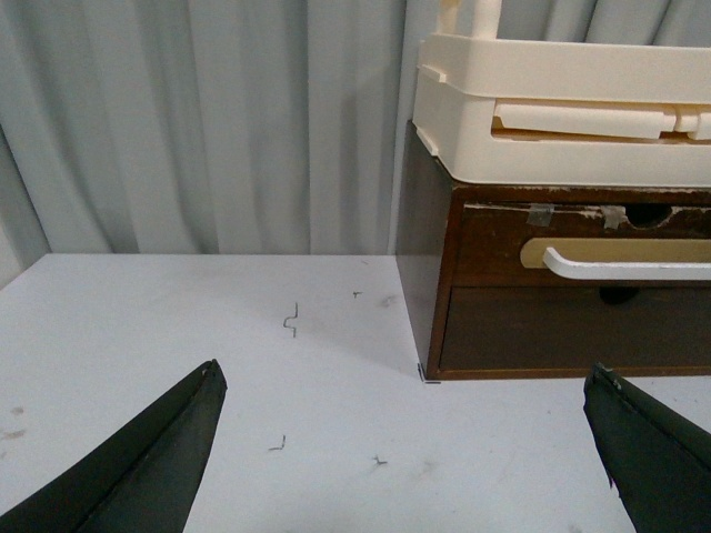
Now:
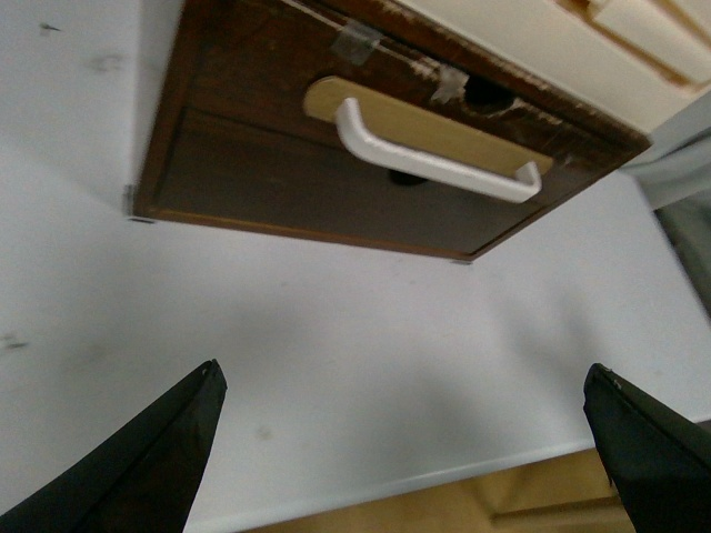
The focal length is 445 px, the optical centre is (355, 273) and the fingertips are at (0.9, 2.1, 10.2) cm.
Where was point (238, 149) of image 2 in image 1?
[487, 306]
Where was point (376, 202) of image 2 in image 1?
[603, 327]
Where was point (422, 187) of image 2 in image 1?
[636, 300]
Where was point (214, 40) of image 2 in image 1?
[462, 242]
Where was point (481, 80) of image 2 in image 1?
[636, 205]
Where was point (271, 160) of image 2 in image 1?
[510, 309]
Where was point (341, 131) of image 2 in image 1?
[550, 266]
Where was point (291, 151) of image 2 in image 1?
[522, 297]
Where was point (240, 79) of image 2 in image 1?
[480, 259]
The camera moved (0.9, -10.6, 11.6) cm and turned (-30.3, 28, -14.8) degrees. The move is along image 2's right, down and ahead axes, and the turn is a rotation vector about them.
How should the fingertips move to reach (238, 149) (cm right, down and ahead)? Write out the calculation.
Match in image 1: (487, 306)
Lens distortion: small
With the camera's turn undone = (487, 306) rotated by (30.3, -28, 14.8) degrees = (283, 62)
Disparity in y = 62 - 149 = -87 px
Pixels from centre = 62 - 273 = -211 px
Depth = (focal length · move down - pixels from centre · move ahead) / disparity = (445 · (-10.6) - (-211) · 11.6) / (-87) = (-4717 - (-2447.6)) / (-87) = -2269.4 / (-87) = 26.1 cm
Right of the camera = (x - centre x) · depth / focal length = (238 - 355) · 26.1 / 445 = -6.9 cm
Down from the camera = (y - centre y) · depth / focal length = (149 - 273) · 26.1 / 445 = -7.3 cm
From the fingertips = (right, down, depth) - fingertips = (-6.9, -7.3, 26.1) - (0.9, 2.1, 10.2) = (-7.8, -9.4, 15.9) cm
Between the fingers? no
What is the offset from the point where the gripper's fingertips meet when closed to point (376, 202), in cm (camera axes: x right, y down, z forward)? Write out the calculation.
Match in image 1: (603, 327)
Lens distortion: small
With the camera's turn undone = (603, 327) rotated by (30.3, -28, 14.8) degrees = (378, 119)
Disparity in y = 119 - 202 = -83 px
Pixels from centre = 119 - 273 = -154 px
Depth = (focal length · move down - pixels from centre · move ahead) / disparity = (445 · (-10.6) - (-154) · 11.6) / (-83) = (-4717 - (-1786.4)) / (-83) = -2930.6 / (-83) = 35.3 cm
Right of the camera = (x - centre x) · depth / focal length = (376 - 355) · 35.3 / 445 = 1.7 cm
Down from the camera = (y - centre y) · depth / focal length = (202 - 273) · 35.3 / 445 = -5.6 cm
From the fingertips = (right, down, depth) - fingertips = (1.7, -5.6, 35.3) - (0.9, 2.1, 10.2) = (0.8, -7.7, 25.1) cm
Between the fingers? no
